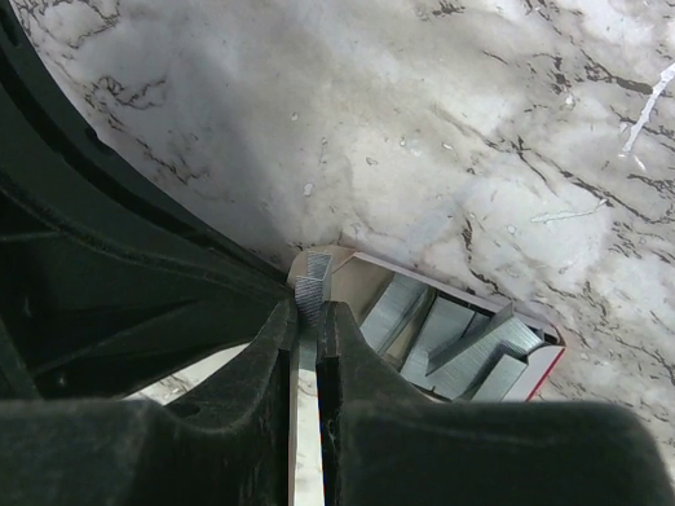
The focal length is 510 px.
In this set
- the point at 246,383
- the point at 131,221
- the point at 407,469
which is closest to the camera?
the point at 407,469

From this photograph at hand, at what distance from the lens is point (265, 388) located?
0.08 metres

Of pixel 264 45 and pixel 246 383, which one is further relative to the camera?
pixel 264 45

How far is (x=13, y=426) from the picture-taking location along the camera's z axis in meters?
0.03

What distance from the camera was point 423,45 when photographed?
0.14 meters

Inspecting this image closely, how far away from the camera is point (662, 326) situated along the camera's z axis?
0.15 metres

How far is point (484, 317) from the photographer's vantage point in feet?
0.52

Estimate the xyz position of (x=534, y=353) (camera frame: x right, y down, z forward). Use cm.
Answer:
(5.6, 2.9, 14.6)

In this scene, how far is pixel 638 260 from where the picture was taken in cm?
14.3

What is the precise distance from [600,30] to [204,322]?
0.13 m

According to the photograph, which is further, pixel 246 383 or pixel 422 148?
pixel 422 148

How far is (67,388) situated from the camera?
14.3 centimetres

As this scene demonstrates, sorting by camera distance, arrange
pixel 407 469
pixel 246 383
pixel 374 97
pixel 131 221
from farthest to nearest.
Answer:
pixel 374 97 > pixel 131 221 > pixel 246 383 > pixel 407 469

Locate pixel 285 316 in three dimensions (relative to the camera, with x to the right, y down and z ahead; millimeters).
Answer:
(-13, 16, 126)

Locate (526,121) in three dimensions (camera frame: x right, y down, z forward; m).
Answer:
(0.051, -0.036, 0.137)

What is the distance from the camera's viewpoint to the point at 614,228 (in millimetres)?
141

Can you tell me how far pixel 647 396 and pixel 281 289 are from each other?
0.12 metres

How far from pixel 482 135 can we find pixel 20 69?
115 millimetres

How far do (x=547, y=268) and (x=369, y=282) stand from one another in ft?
0.18

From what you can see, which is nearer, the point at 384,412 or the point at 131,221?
the point at 384,412

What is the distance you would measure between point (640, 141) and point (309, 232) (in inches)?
3.94

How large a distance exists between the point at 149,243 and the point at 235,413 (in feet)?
0.22

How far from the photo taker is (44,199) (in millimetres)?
100
